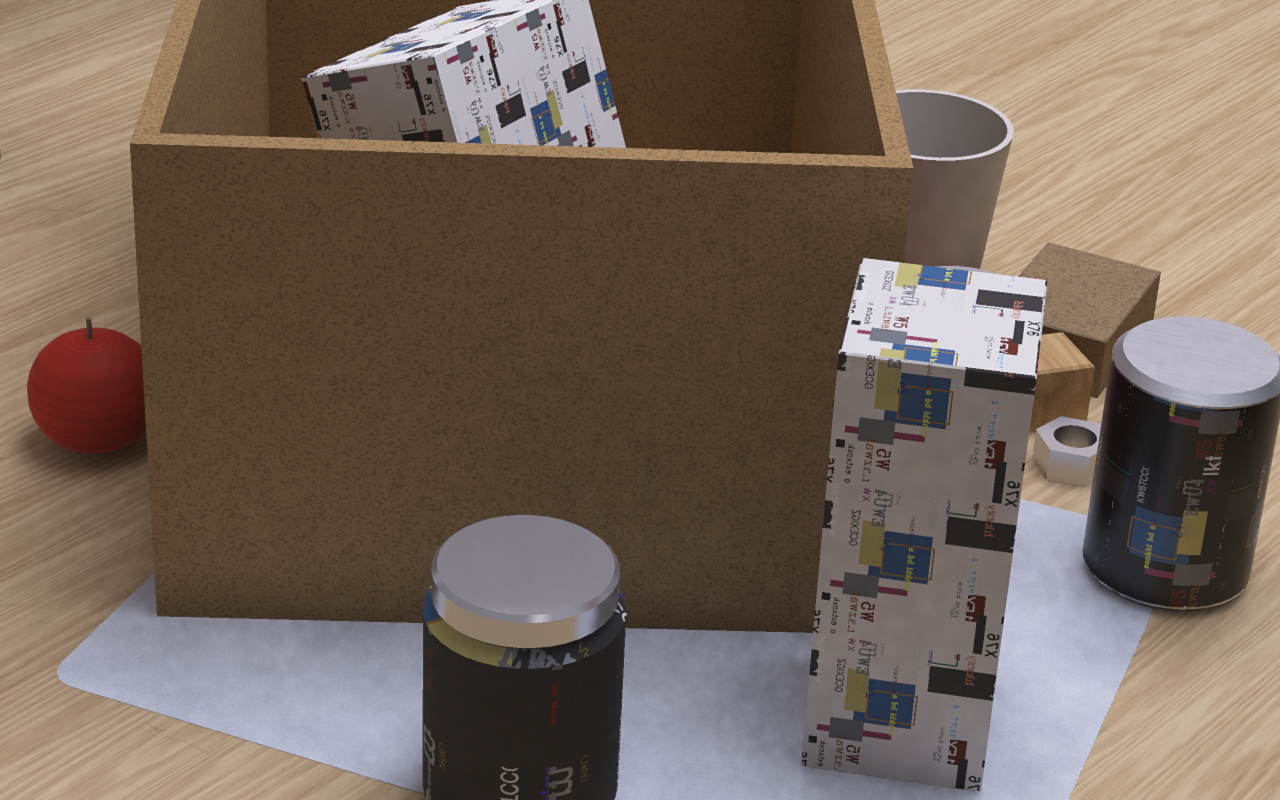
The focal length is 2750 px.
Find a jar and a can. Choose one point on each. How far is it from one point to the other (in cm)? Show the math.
Jar: at (523, 663), depth ≈ 99.3 cm
Can: at (1182, 463), depth ≈ 115.4 cm
Offset in the image plane ≈ 27.8 cm
Depth offset = 115.4 − 99.3 = 16.1 cm
Straight-line distance = √(offset in the image plane² + depth offset²) = √(27.8² + 16.1²) = 32.1 cm
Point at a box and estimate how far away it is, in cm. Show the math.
Position in the image: (920, 520)
Edges: (882, 777), (950, 269)
Size in the image = √((950 − 882)² + (777 − 269)²) = 513 px
True size ≈ 20.3 cm
Depth = focal length × true size / size in the image = 2750 × 20.3 / 513 = 108.8 cm
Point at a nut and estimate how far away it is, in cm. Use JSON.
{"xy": [1067, 451], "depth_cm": 127.5}
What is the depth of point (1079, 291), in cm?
137.8
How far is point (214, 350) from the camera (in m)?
1.09
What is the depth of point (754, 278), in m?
1.08
